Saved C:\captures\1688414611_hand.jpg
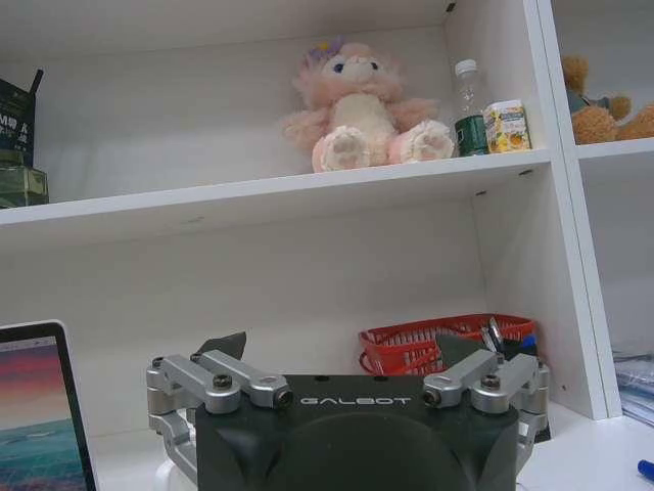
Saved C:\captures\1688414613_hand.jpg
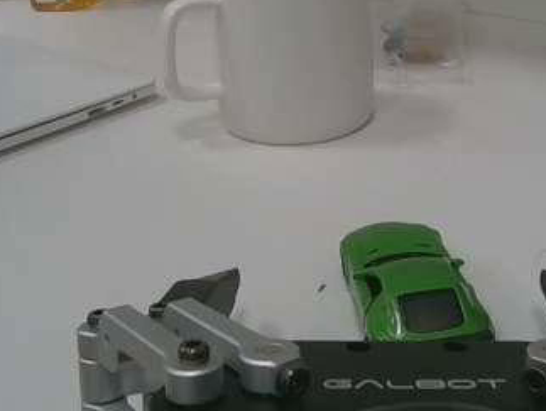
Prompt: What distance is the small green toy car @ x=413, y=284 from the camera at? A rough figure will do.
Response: 20 centimeters

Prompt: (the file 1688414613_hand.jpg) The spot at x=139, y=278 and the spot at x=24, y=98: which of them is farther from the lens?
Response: the spot at x=24, y=98

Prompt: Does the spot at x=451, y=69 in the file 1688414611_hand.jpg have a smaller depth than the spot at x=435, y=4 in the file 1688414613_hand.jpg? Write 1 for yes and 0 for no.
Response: 0

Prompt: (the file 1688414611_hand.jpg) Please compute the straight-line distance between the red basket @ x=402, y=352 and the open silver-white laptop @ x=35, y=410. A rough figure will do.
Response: 40 centimeters

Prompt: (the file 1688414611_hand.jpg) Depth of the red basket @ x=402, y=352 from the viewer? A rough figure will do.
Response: 53 centimeters

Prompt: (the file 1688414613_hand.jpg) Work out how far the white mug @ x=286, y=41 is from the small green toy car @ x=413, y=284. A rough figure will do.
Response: 17 centimeters

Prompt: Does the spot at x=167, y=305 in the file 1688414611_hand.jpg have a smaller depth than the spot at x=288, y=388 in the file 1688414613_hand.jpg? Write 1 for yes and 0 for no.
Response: 0

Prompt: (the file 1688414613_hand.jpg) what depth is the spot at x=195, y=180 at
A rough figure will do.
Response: 33 centimeters

